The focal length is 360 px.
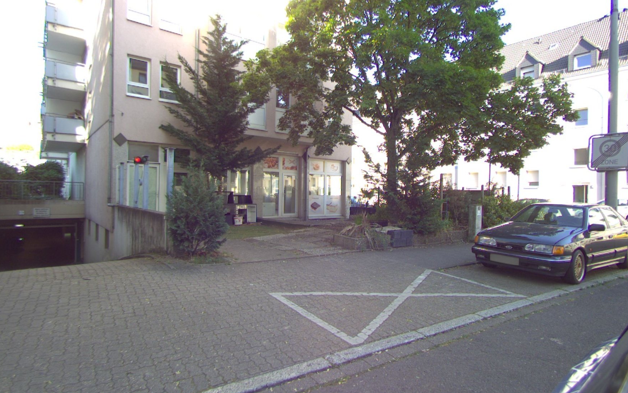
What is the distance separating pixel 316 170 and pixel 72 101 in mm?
15208

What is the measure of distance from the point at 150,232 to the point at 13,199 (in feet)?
46.3

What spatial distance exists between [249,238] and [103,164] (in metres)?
8.14

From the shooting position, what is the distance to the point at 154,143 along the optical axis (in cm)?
1356

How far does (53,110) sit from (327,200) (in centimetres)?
1662

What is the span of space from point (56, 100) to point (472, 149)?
22.5 m

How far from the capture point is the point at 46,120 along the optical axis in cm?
1736

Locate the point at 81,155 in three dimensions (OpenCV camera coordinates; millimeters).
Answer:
(-13886, -2344, 20565)

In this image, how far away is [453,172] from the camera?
37.0 meters

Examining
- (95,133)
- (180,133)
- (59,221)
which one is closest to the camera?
(180,133)

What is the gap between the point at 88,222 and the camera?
60.1 ft

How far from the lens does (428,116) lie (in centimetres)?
1596

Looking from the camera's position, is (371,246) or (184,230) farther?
(371,246)

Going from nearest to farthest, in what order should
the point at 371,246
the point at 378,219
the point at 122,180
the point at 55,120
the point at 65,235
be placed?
1. the point at 371,246
2. the point at 378,219
3. the point at 122,180
4. the point at 55,120
5. the point at 65,235

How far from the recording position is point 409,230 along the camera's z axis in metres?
9.66

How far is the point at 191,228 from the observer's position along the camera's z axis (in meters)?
7.09

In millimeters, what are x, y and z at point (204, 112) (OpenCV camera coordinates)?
(-4343, -3190, 13809)

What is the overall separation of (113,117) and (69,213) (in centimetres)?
948

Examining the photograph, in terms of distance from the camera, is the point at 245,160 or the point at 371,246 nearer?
the point at 371,246

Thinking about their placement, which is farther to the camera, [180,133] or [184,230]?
[180,133]

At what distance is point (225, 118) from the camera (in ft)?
39.4

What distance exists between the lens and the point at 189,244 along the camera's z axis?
740 cm

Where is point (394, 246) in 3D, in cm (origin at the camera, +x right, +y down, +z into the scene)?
(207, 124, 934)
